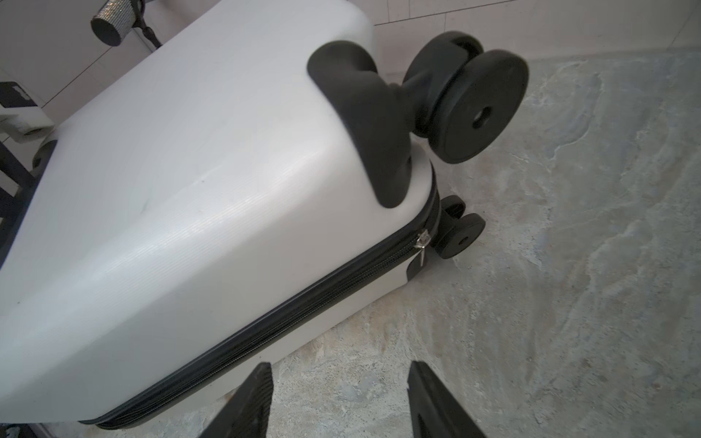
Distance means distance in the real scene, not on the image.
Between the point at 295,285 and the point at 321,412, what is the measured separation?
6.67 inches

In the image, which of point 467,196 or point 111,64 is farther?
point 111,64

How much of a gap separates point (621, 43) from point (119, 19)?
31.53 inches

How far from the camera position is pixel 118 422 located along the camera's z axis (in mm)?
176

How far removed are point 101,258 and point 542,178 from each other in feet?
1.396

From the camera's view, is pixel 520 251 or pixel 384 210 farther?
pixel 520 251

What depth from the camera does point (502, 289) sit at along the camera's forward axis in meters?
0.263

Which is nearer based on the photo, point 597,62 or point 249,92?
point 249,92

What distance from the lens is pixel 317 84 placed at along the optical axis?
12.9 cm

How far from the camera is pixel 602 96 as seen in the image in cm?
33.9

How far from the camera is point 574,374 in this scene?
0.215m

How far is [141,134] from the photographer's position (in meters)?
0.170

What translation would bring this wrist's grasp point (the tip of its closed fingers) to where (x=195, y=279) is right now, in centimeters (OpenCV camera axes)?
(-7.8, -2.6, 3.6)

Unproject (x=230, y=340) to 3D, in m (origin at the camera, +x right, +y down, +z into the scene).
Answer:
(-0.077, 0.071, 0.171)

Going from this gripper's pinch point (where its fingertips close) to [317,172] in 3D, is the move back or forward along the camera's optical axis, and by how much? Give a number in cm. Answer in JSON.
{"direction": "forward", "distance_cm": 2.7}

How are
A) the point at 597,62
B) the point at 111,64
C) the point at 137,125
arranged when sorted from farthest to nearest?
1. the point at 111,64
2. the point at 597,62
3. the point at 137,125

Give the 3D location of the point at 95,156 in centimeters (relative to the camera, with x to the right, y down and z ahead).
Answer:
(-18.1, -5.2, 18.1)

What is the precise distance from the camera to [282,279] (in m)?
0.156

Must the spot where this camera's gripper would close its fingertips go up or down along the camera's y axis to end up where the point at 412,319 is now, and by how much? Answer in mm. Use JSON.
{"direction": "down", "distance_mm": 42}

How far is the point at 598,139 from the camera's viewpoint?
311 mm

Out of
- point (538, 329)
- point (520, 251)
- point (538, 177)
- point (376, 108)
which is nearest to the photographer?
point (376, 108)

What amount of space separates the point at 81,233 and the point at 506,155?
0.438 meters

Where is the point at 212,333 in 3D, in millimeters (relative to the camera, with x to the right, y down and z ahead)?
(-85, 63, 162)

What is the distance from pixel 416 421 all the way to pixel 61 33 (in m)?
0.908

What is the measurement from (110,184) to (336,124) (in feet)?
0.479

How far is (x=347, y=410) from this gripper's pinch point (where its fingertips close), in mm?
196

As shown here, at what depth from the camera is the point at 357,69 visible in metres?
0.135
